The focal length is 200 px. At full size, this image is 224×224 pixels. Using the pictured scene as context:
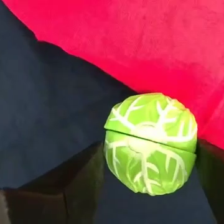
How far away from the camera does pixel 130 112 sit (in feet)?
0.348

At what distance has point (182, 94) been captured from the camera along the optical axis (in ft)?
0.406

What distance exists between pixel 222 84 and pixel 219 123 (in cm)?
2.6

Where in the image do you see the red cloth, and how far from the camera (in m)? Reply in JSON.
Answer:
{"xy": [208, 56], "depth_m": 0.119}

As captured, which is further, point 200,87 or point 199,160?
point 200,87

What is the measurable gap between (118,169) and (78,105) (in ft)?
0.164

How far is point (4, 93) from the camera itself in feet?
0.438

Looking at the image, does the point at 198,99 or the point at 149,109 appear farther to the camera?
the point at 198,99

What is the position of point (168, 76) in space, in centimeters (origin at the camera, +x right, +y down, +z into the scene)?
(3.4, -2.1, 11.9)

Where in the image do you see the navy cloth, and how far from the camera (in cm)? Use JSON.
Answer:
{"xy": [4, 106], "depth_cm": 13.3}

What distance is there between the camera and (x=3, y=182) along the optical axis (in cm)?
13.2

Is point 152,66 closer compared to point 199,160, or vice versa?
point 199,160

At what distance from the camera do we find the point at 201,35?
118 millimetres

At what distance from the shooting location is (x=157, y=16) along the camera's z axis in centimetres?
11.4

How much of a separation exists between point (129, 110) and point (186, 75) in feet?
0.144

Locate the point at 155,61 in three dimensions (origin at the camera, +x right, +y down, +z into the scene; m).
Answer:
(0.025, -0.029, 0.115)

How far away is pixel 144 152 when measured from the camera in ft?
0.320

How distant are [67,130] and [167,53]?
0.255 ft

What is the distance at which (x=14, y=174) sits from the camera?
132 mm
